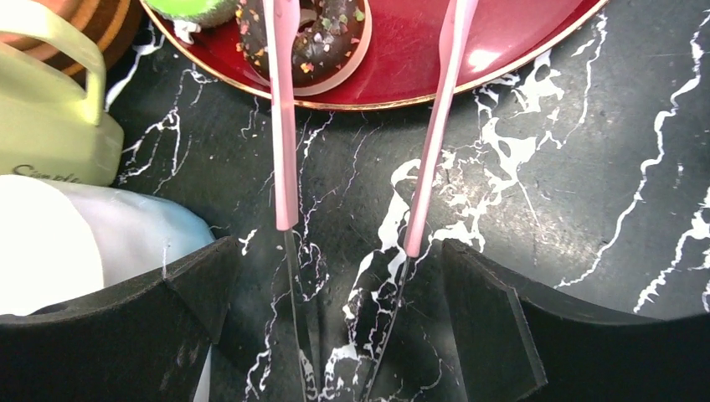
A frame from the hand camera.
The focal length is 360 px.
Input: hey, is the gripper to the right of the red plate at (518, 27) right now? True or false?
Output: false
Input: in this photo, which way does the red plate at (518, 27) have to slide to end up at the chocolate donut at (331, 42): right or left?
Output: left
